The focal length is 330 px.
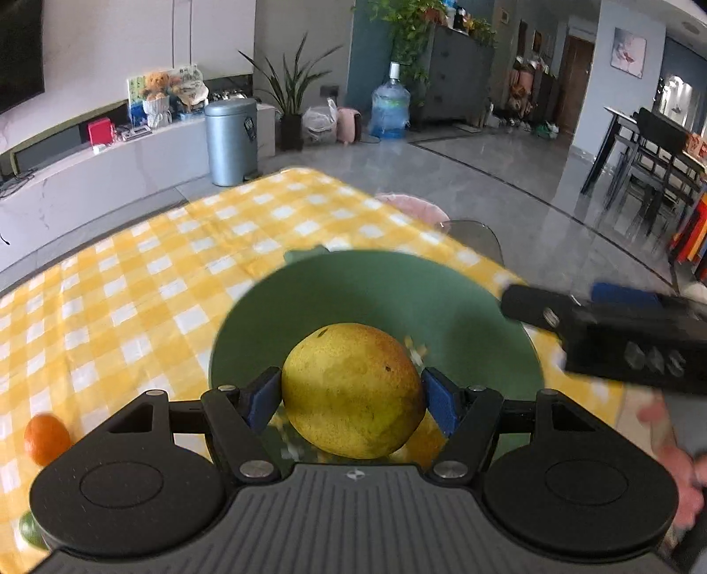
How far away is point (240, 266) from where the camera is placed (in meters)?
0.35

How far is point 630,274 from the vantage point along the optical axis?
1.22 metres

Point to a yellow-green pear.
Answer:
[351, 391]

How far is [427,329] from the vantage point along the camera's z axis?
10.46 inches

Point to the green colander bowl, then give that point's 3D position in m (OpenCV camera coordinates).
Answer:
(367, 287), at (0.009, -0.006, 0.262)

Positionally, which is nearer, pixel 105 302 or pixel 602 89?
pixel 105 302

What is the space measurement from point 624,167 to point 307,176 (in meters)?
2.59

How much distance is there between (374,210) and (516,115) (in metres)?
4.59

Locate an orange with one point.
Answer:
[47, 437]

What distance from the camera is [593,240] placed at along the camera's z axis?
1410mm

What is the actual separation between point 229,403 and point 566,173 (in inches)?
122.86

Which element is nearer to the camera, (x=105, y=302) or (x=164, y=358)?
(x=164, y=358)

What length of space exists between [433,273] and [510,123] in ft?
14.33

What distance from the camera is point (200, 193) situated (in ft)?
4.45

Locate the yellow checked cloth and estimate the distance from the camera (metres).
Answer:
(133,283), 0.311 metres

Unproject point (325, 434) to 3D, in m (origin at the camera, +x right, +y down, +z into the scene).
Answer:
(-0.011, 0.053, 0.118)

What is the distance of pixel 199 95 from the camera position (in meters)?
1.34

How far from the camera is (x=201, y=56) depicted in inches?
49.95

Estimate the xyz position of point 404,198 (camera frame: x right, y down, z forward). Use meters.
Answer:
(0.139, -0.273, 0.898)

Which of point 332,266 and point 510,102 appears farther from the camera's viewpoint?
point 510,102

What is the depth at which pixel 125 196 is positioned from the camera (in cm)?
122.3
